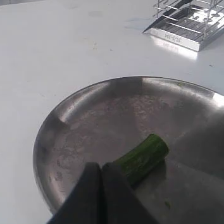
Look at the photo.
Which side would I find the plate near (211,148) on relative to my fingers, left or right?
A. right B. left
A
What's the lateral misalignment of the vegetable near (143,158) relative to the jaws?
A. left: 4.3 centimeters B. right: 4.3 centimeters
B
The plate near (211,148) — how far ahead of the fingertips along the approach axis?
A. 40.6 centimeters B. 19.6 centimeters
B
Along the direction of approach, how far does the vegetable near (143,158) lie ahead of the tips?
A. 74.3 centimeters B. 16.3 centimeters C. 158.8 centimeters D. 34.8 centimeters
B
